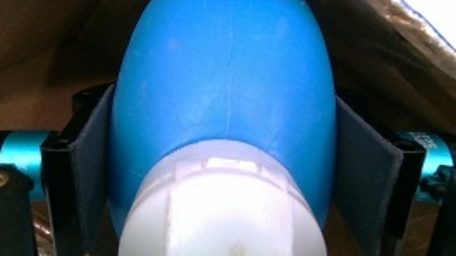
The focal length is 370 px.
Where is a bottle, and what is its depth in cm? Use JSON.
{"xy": [221, 134], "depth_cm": 7.8}
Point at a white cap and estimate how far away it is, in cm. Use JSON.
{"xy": [221, 244], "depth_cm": 5.8}
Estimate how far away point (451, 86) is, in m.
0.082
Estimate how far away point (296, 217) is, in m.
0.062
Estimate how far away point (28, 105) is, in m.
0.139
